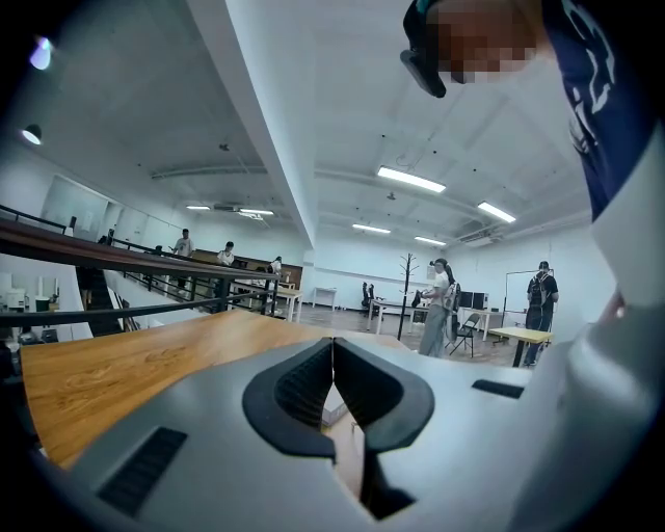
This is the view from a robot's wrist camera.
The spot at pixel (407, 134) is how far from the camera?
I'd estimate 2.15 metres.
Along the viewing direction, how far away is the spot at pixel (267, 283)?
2.27 metres or so.
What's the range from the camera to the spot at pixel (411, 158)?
Estimated at 2.66 metres.
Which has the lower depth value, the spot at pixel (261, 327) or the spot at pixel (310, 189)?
The spot at pixel (261, 327) is nearer.
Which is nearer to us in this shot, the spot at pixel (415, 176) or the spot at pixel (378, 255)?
That would be the spot at pixel (415, 176).
